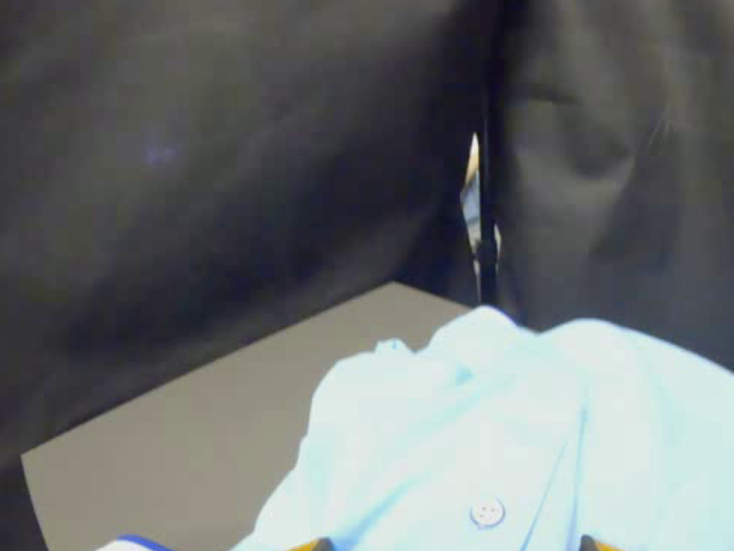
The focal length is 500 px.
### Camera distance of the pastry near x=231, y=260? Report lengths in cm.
Not found.

